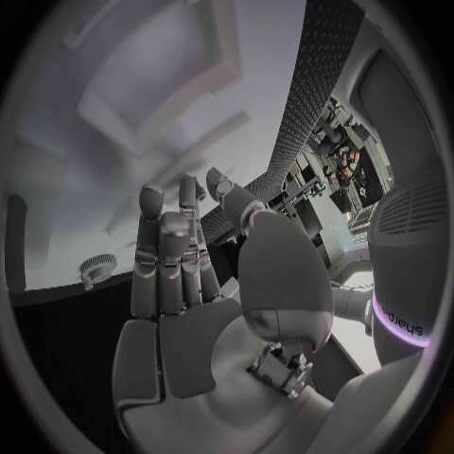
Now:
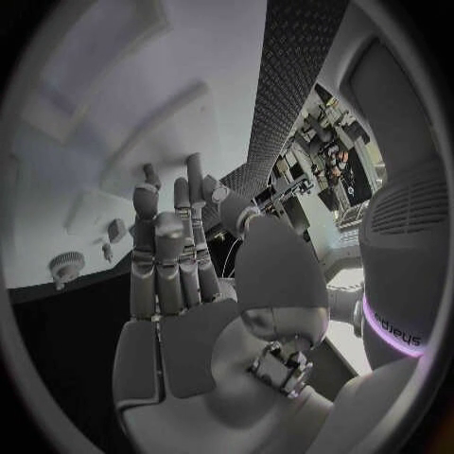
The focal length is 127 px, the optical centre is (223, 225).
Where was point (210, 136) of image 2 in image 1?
[243, 153]
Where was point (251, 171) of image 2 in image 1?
[269, 178]
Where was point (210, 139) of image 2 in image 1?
[242, 155]
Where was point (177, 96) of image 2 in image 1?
[225, 123]
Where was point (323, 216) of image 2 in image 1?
[335, 218]
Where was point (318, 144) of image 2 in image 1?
[329, 145]
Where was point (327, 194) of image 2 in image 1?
[339, 196]
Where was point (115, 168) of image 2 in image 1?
[164, 180]
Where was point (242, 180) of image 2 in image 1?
[261, 187]
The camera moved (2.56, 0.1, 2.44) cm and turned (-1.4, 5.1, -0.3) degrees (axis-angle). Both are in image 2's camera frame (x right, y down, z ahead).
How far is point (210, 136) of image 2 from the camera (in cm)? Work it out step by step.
In image 1: (243, 153)
Lens distortion: too large to triangulate
Estimated depth ≈ 12.3 cm
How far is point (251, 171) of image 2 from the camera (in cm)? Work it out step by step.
In image 1: (269, 178)
Lens distortion: too large to triangulate
Estimated depth ≈ 30.4 cm
